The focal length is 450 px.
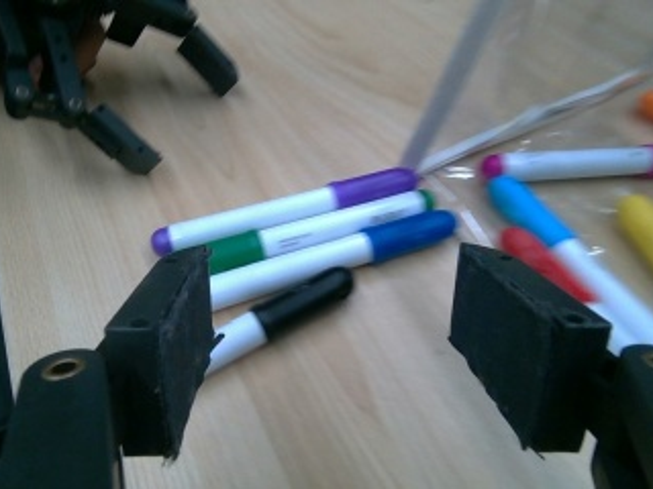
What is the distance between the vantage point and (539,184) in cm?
24.7

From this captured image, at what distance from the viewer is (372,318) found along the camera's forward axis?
194 mm

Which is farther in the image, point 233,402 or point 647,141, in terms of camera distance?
point 647,141

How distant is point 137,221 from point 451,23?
28.5cm

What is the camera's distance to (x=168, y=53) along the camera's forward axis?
12.45 inches

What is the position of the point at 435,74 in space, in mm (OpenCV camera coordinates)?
(74, -117, 310)

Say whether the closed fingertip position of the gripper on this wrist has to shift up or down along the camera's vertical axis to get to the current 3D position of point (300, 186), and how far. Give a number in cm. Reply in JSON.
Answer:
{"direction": "up", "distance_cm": 3.8}

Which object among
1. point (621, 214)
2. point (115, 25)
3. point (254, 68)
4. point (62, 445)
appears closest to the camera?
point (62, 445)

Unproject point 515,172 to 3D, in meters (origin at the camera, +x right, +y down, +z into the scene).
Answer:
(0.096, -0.037, 0.233)

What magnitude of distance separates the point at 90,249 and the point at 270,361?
0.351 feet

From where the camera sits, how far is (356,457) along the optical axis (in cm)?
16.0

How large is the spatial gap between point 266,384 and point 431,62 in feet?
0.84

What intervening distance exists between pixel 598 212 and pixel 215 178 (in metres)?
0.20

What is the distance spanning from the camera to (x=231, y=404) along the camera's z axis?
6.64 inches

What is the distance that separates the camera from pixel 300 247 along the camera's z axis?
201 millimetres

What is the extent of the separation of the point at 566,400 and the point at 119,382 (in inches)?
2.85

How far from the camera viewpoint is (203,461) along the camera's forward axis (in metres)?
0.16

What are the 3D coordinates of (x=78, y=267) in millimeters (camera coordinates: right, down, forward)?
(-118, 11, 202)

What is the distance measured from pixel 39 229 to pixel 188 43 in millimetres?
140

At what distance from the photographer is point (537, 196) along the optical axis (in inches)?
9.49

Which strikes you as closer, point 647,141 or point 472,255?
point 472,255

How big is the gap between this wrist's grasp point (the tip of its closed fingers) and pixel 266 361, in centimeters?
8.3

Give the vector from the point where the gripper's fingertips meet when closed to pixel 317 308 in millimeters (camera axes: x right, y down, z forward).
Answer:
(-5, 20, 71)

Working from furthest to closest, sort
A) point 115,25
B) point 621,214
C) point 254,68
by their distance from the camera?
point 254,68 > point 115,25 > point 621,214

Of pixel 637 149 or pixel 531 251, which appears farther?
pixel 637 149

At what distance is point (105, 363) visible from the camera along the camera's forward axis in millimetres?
66

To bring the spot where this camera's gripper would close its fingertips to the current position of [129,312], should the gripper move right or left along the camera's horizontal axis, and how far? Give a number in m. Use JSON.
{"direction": "left", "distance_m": 0.033}
